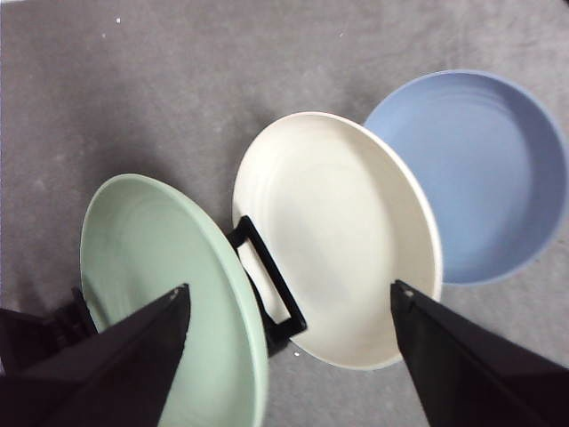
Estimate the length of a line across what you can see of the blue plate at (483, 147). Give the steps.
Physical size ≈ 18.3 cm
Edges: (434, 73), (530, 260)
Size in the image = √((530 − 434)² + (260 − 73)²) = 210 px
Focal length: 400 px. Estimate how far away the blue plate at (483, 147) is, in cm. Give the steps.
Depth = focal length × physical size / size in the image = 400 × 18.3 / 210 = 34.9 cm
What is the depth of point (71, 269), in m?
0.37
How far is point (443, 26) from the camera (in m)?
0.63
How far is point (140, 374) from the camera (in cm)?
9.6
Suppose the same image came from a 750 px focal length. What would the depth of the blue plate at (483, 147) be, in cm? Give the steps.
Depth = focal length × physical size / size in the image = 750 × 18.3 / 210 = 65.4 cm
